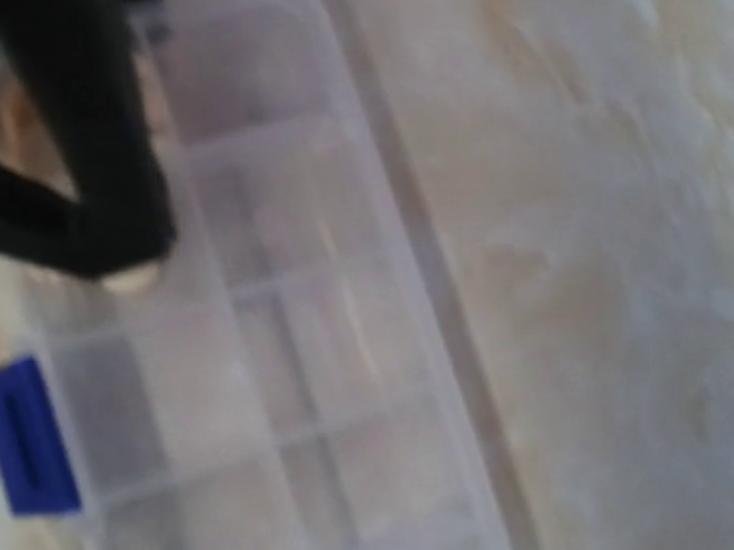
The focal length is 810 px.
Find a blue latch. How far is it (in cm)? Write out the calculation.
Position in the image: (18, 414)
Edge pixels: (4, 368), (48, 514)
Apparent size = sqrt((48 - 4)**2 + (514 - 368)**2) = 152 px
Real size ~ 2.4 cm
Distance from the camera = focal length * real size / apparent size = 810 * 2.4 / 152 = 12.8 cm
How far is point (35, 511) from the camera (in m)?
0.12
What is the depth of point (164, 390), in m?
0.14
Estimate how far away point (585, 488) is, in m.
0.16
